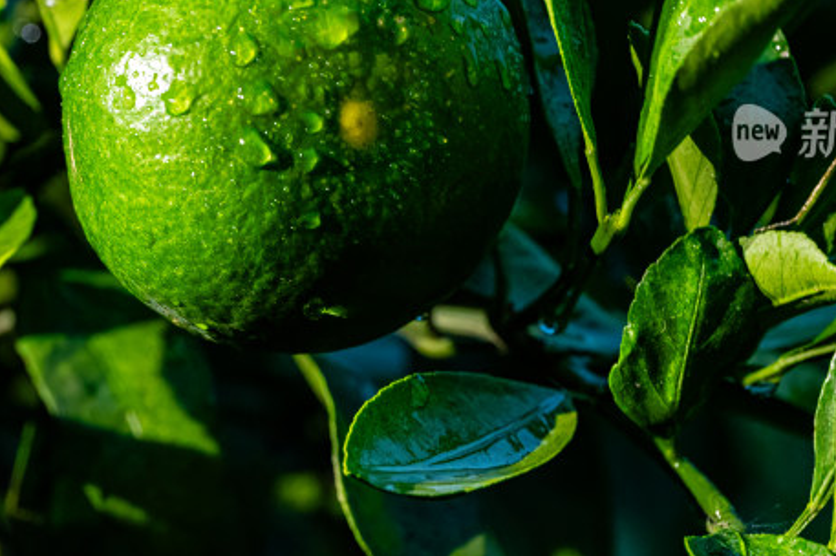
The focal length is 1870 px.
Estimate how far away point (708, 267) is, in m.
0.230
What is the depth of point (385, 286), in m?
0.234
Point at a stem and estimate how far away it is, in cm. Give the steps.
Location: (679, 469)
Edges: (600, 397), (741, 529)
Span in the image = √((741 - 600)² + (529 - 397)²) = 193 px
Actual span ≈ 2.5 cm
Depth = focal length · actual span / span in the image = 1870 · 2.5 / 193 = 24.2 cm
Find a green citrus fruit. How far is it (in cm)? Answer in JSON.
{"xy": [295, 112], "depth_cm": 22.4}
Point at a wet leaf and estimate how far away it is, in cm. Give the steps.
Location: (456, 432)
Edges: (344, 447), (577, 417)
Span in the image = √((577 - 344)² + (447 - 417)²) = 235 px
Actual span ≈ 2.9 cm
Depth = focal length · actual span / span in the image = 1870 · 2.9 / 235 = 23.1 cm
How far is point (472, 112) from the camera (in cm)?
23.2
